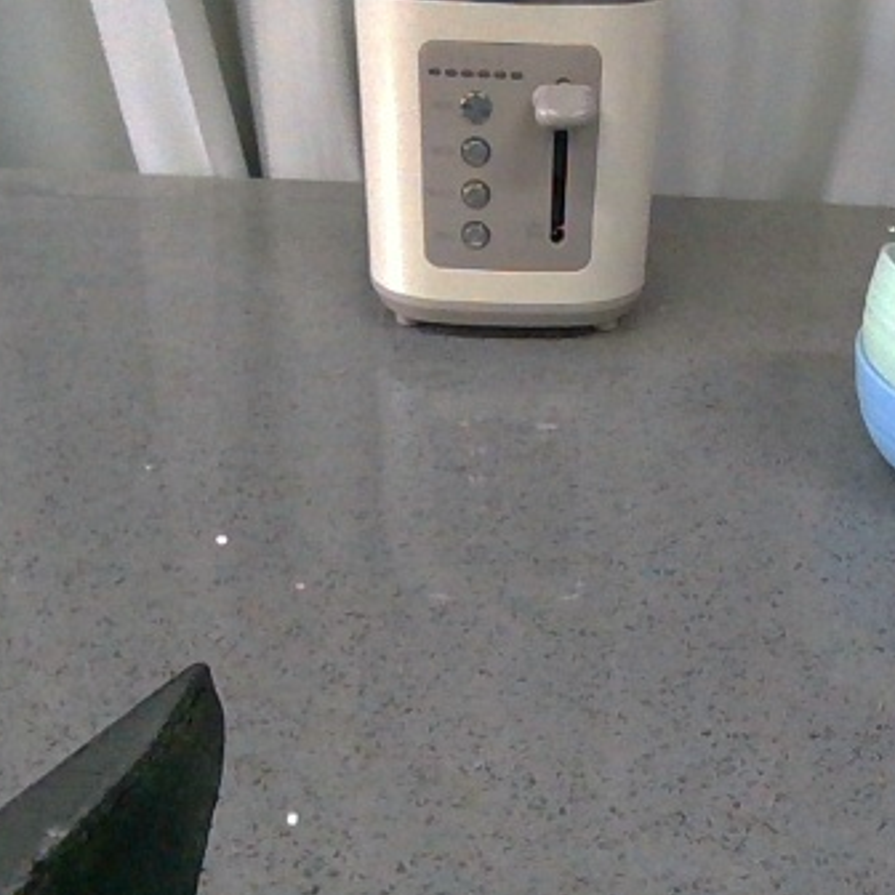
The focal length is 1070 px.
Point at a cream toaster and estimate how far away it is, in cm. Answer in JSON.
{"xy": [507, 33], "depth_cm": 48.3}
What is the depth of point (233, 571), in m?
0.400
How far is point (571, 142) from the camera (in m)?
0.508
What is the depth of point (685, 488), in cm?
46.0
